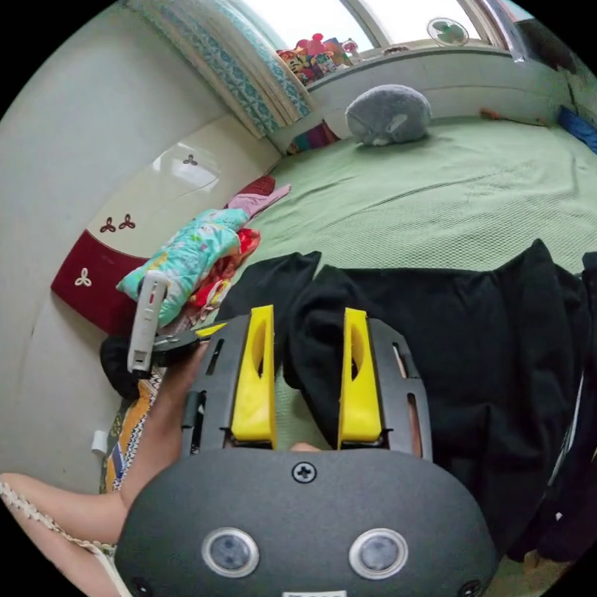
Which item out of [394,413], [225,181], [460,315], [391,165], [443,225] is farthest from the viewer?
[225,181]

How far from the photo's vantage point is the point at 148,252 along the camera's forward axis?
841 millimetres

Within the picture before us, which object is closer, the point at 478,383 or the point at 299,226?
the point at 478,383

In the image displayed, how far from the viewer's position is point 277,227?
759 mm

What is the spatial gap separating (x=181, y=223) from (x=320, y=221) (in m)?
0.782

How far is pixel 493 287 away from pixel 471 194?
0.939 feet

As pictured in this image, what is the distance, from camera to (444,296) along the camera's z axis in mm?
255

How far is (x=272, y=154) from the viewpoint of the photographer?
137.9 centimetres

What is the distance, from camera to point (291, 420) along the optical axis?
11.48 inches

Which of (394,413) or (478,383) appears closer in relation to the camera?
(394,413)

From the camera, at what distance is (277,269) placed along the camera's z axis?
20.16 inches

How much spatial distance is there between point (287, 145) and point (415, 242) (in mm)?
1502

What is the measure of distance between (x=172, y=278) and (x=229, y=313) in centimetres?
27.5

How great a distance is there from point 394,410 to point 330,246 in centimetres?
46.1

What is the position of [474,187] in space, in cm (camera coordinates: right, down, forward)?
(41.8, -28.1, 34.5)

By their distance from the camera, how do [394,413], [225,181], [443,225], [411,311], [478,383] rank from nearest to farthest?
[394,413]
[478,383]
[411,311]
[443,225]
[225,181]

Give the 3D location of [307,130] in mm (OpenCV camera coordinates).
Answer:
(43, -1203, 1209)

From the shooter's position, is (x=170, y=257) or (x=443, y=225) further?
(x=170, y=257)

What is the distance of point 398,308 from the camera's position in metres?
0.293

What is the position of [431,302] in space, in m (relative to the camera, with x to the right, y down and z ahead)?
(0.196, 0.002, 0.265)

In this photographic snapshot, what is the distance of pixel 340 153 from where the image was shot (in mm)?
970

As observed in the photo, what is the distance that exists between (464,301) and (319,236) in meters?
0.395

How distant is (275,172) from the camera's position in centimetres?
131.6
